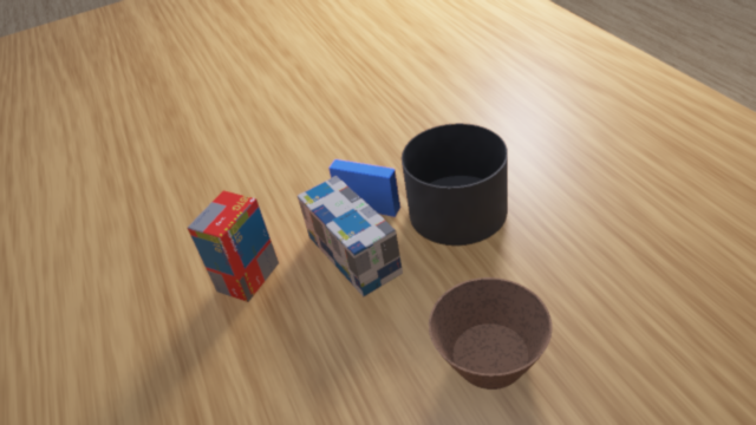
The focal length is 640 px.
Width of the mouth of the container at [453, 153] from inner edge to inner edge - 9.6 centimetres
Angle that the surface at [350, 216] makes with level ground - 0 degrees
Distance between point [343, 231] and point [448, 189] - 10.0 centimetres
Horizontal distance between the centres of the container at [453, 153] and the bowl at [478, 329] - 18.0 centimetres
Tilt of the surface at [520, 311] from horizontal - 68 degrees
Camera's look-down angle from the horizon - 42 degrees
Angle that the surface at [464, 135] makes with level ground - 90 degrees
